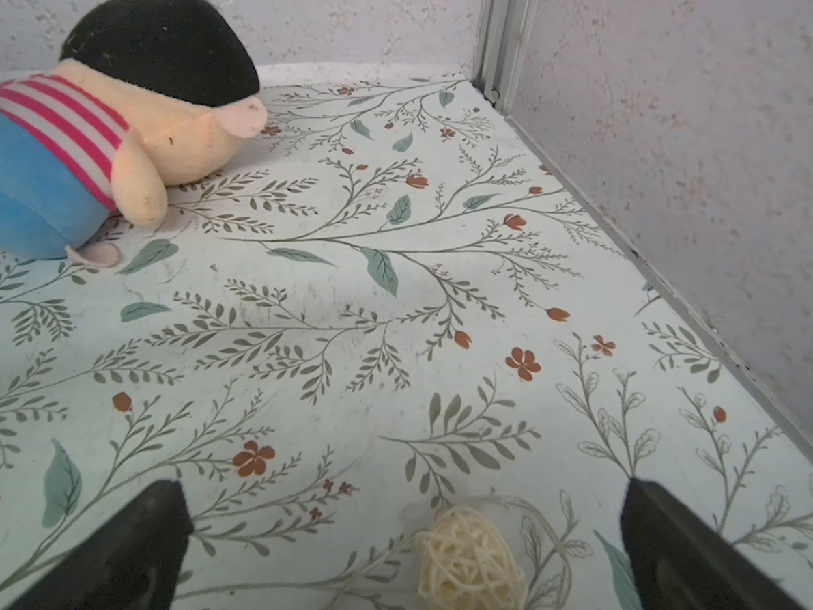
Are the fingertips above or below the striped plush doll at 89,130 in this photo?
The fingertips appear below the striped plush doll at 89,130 in the photo.
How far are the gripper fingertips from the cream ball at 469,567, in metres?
0.060 metres.
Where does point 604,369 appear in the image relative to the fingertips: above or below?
Point 604,369 appears above the fingertips in the image.
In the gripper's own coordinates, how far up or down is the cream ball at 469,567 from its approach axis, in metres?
The up/down move of the end effector in its own frame that lines it up with the cream ball at 469,567 is 0.053 metres down.
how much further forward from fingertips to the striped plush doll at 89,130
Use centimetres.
16.5 centimetres in the pointing direction.
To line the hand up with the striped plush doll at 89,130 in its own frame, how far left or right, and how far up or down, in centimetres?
You'd move 16.0 centimetres to the left and 3.5 centimetres up.
